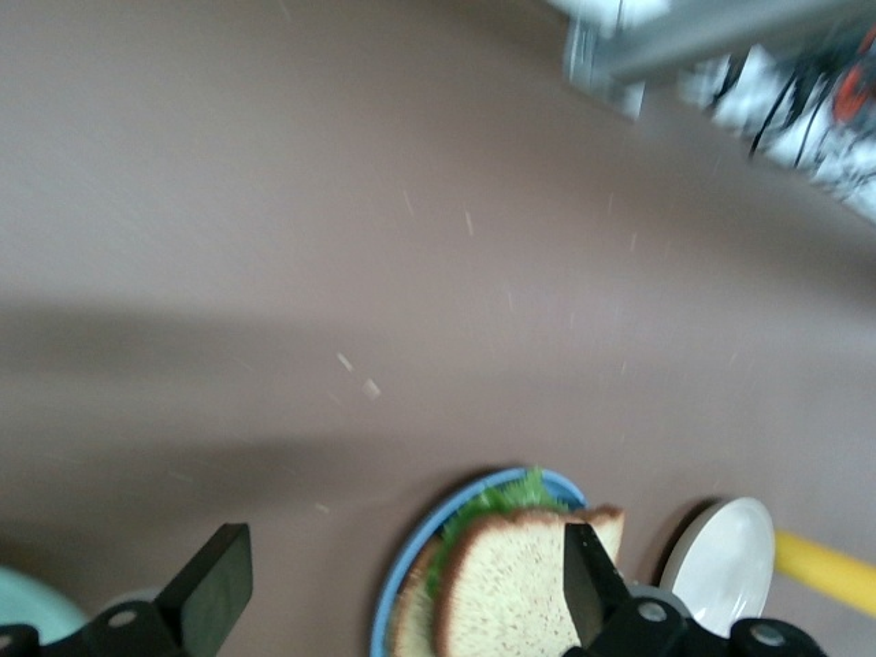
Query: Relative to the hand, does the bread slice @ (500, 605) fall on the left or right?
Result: Right
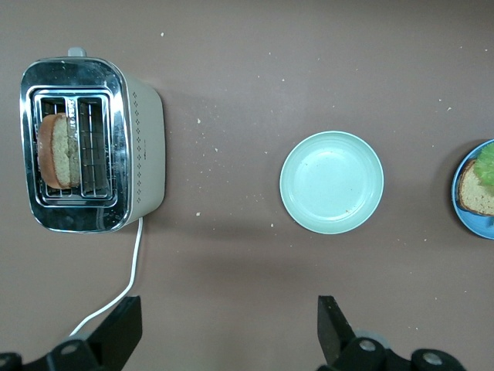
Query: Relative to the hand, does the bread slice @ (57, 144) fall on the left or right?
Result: Left
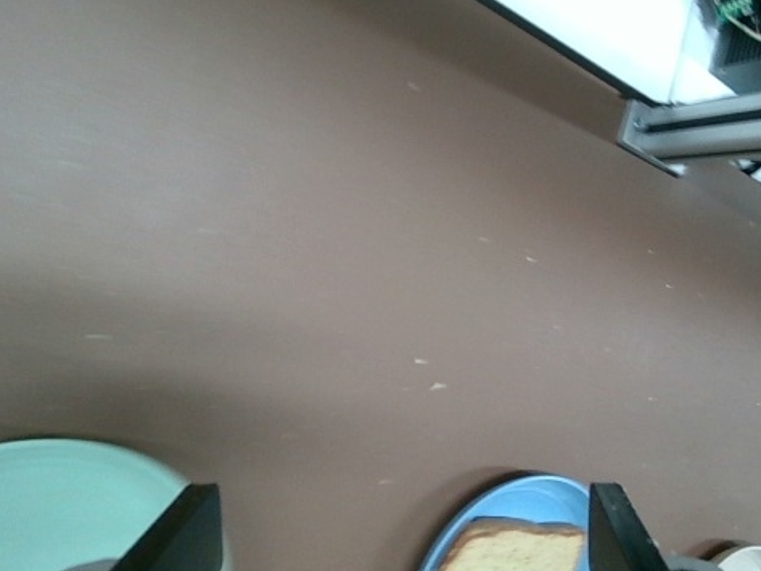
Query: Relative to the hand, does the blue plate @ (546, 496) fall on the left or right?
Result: Right
